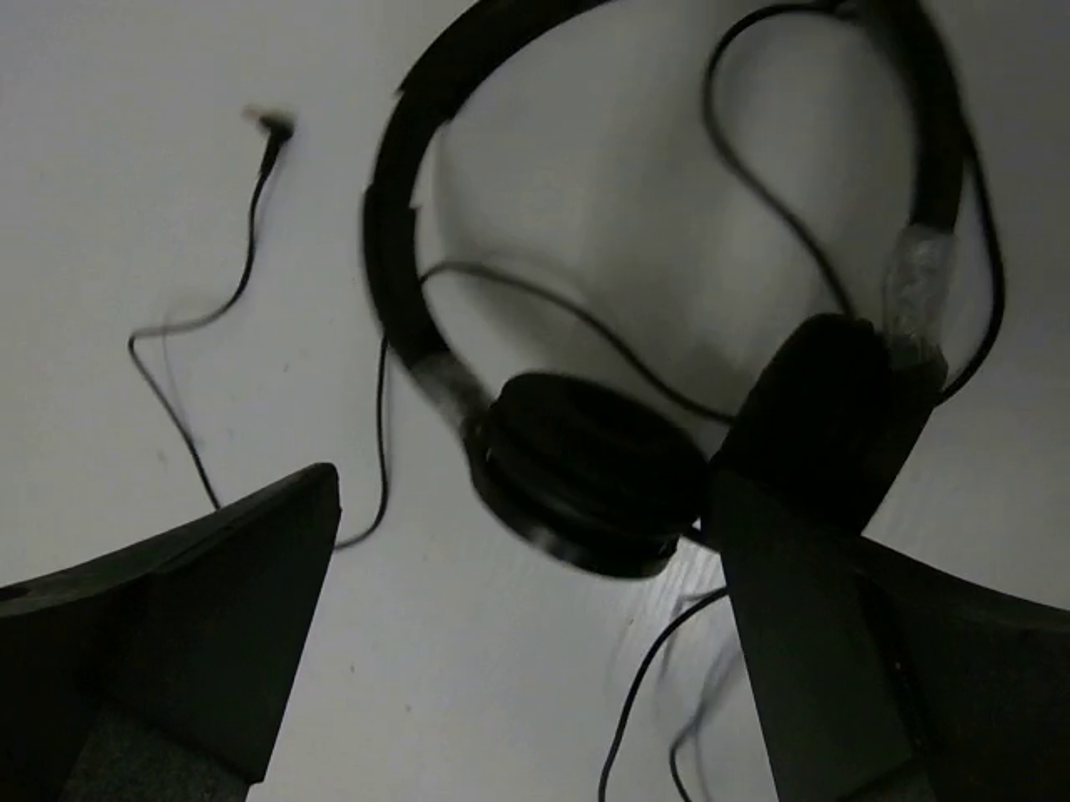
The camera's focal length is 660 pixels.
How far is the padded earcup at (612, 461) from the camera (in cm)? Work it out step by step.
Physical span ≈ 5.7 cm
Edges: (484, 431), (702, 482)
Span in pixels = √((702 − 484)² + (482 − 431)²) = 224 px
Distance from the camera = focal length × physical span / span in pixels = 660 × 5.7 / 224 = 16.8 cm
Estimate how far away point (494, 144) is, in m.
0.220
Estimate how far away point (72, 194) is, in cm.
33.1
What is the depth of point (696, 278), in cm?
20.2
